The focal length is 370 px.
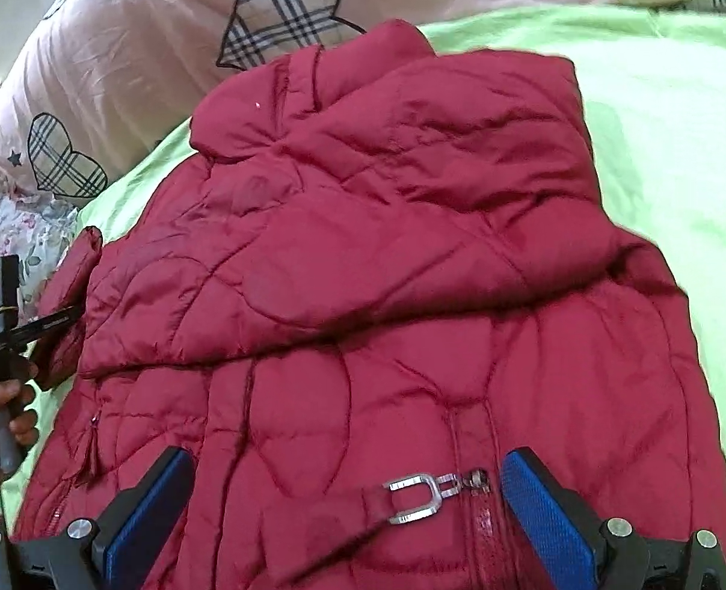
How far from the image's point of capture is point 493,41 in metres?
0.347

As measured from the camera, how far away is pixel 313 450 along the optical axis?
0.446 ft

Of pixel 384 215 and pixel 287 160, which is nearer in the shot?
pixel 384 215

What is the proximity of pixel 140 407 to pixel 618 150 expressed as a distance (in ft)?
1.213

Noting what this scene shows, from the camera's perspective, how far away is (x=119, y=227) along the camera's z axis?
473mm

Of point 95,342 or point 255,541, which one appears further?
point 95,342

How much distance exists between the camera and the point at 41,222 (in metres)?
0.503

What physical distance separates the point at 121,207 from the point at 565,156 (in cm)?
59.6

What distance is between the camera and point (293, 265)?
190 millimetres

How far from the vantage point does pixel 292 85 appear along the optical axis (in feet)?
1.019

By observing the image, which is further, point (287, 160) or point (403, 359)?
point (287, 160)

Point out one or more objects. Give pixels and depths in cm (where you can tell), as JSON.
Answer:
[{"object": "green sheet", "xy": [699, 171]}, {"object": "red quilted jacket", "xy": [369, 303], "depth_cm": 16.1}]

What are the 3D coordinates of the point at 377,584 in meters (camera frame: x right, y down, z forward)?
(0.006, 0.097, 0.097)

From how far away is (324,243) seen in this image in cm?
18.8

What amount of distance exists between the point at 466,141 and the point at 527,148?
3.3cm

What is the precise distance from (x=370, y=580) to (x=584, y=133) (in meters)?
0.243

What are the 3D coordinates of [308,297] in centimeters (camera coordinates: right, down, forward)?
(-2.6, 0.1, 17.5)

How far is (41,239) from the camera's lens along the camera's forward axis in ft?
1.633
